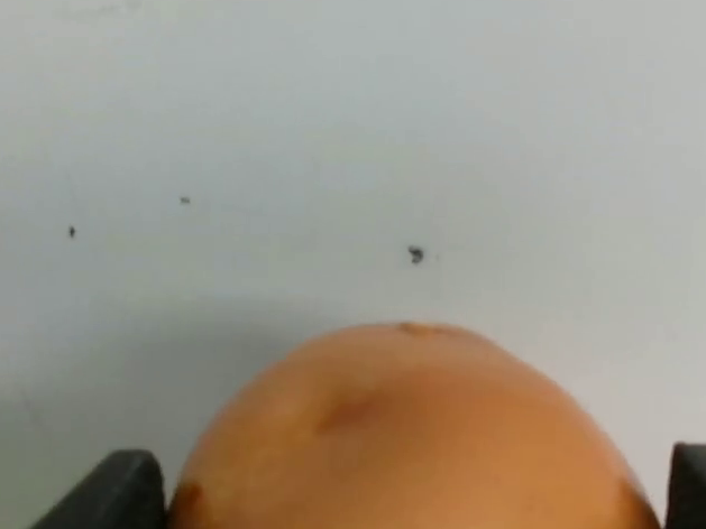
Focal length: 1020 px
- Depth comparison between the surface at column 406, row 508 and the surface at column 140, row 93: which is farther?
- the surface at column 140, row 93
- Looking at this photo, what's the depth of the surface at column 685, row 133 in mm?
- 159mm
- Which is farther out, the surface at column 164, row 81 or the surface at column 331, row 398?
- the surface at column 164, row 81
